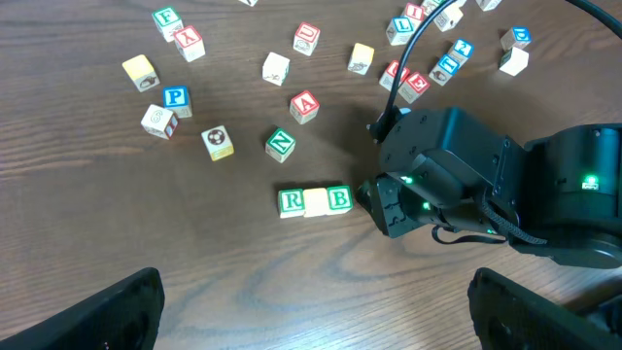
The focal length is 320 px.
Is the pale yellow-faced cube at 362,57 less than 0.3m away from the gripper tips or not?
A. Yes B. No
B. No
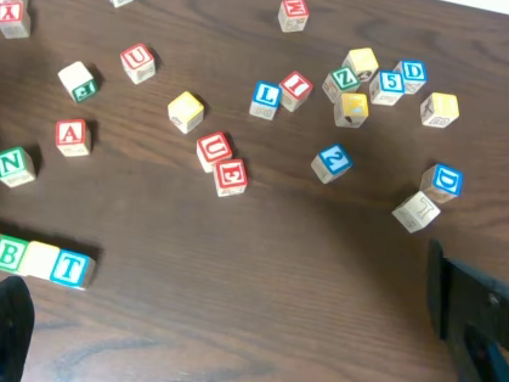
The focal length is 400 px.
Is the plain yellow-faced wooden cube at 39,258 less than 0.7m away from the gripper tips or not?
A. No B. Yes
B. Yes
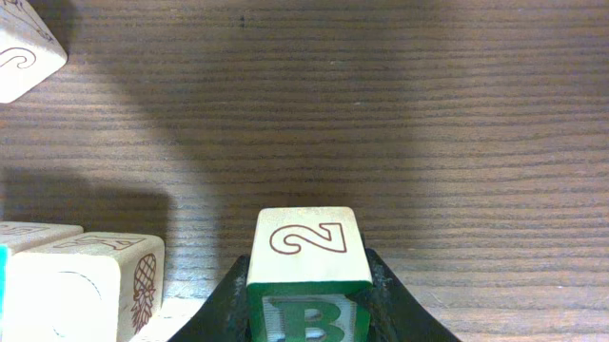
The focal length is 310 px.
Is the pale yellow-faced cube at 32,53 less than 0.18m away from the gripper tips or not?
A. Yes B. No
A. Yes
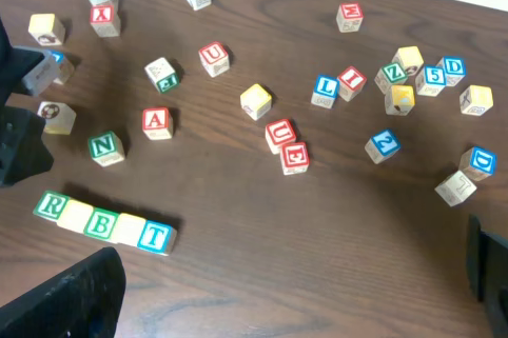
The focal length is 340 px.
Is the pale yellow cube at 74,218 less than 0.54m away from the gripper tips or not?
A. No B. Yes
B. Yes
